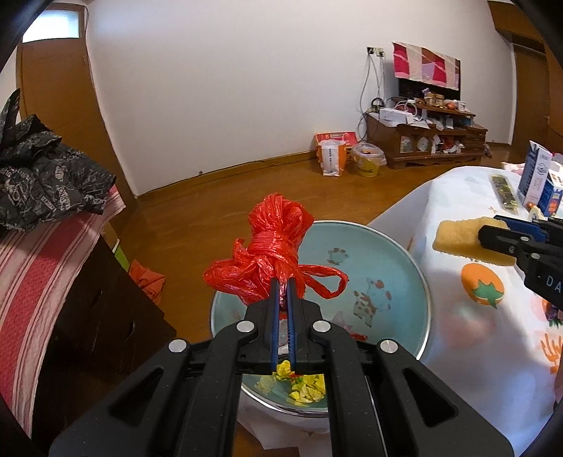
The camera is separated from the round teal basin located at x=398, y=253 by 0.22 m.
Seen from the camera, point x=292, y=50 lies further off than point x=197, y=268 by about 0.20 m.
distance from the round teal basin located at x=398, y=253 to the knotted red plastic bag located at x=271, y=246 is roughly 0.16 m
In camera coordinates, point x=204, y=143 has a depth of 1.73 m.
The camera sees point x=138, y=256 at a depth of 1.25 m.
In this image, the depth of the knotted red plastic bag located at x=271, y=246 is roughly 0.13 m.
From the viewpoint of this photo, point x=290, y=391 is 0.24 m away.
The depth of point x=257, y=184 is 1.71 m.
